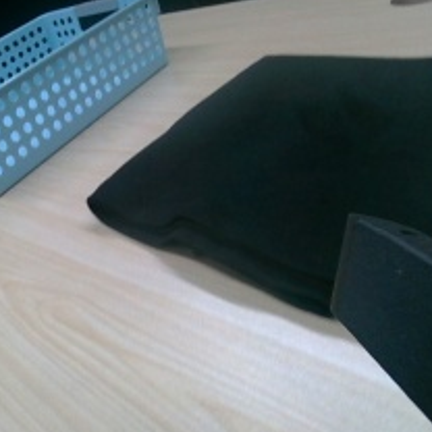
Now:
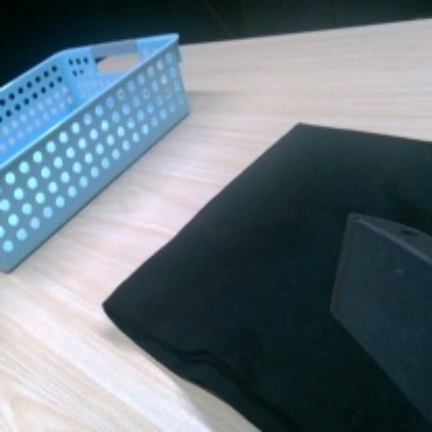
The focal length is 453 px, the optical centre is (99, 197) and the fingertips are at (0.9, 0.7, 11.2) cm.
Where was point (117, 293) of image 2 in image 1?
[100, 190]
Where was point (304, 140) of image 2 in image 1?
[269, 65]
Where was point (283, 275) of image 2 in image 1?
[247, 156]
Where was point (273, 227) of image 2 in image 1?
[239, 125]
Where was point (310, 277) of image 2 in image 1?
[270, 154]
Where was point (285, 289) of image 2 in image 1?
[249, 166]
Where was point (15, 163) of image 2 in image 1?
[5, 90]
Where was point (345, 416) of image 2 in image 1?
[295, 238]
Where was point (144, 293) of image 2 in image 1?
[124, 186]
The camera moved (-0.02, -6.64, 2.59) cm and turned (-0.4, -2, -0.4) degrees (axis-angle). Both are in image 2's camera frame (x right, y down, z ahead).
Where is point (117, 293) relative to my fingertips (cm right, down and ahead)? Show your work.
In image 1: (100, 190)
Lens distortion: small
Without the rotation = (100, 190) rotated by (0.4, 2, 0.4) degrees = (116, 187)
Parallax in y = 187 - 293 = -106 px
Pixels from centre = 187 - 197 = -10 px
Depth = (focal length * move down - pixels from centre * move ahead) / parallax = (453 * (-6.64) - (-10) * 2.59) / (-106) = (-3007.92 - (-25.9)) / (-106) = -2982.02 / (-106) = 28.1 cm
Right of the camera = (x - centre x) * depth / focal length = (117 - 99) * 28.1 / 453 = 1.1 cm
Down from the camera = (y - centre y) * depth / focal length = (293 - 197) * 28.1 / 453 = 6.0 cm
From the fingertips = (right, down, depth) - fingertips = (1.1, 6.0, 28.1) - (0.9, 0.7, 11.2) = (0.2, 5.3, 16.9) cm
Would closing now pinch that exact spot? no
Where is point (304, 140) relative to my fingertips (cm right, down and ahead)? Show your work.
In image 1: (269, 65)
Lens distortion: small
Without the rotation = (269, 65) rotated by (0.4, 2, 0.4) degrees = (289, 61)
Parallax in y = 61 - 140 = -79 px
Pixels from centre = 61 - 197 = -136 px
Depth = (focal length * move down - pixels from centre * move ahead) / parallax = (453 * (-6.64) - (-136) * 2.59) / (-79) = (-3007.92 - (-352.24)) / (-79) = -2655.68 / (-79) = 33.6 cm
Right of the camera ~ 15.4 cm
Down from the camera ~ -4.3 cm
From the fingertips = (right, down, depth) - fingertips = (15.4, -4.3, 33.6) - (0.9, 0.7, 11.2) = (14.5, -5.0, 22.4) cm
Would closing now pinch that exact spot? no
